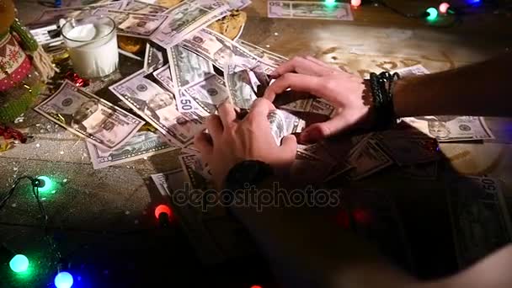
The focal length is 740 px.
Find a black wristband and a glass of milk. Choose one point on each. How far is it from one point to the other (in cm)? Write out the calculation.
Black wristband: pixel (383, 98), depth: about 95.5 cm
Glass of milk: pixel (92, 45), depth: about 103.7 cm
Gap in the image plane: about 40.3 cm
Depth gap = 103.7 - 95.5 = 8.2 cm
Straight-line distance = sqrt(gap in the image plane^2 + depth gap^2) = sqrt(40.3^2 + 8.2^2) = 41.1 cm
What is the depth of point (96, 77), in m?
1.074
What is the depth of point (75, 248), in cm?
87.1
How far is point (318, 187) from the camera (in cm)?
91.2
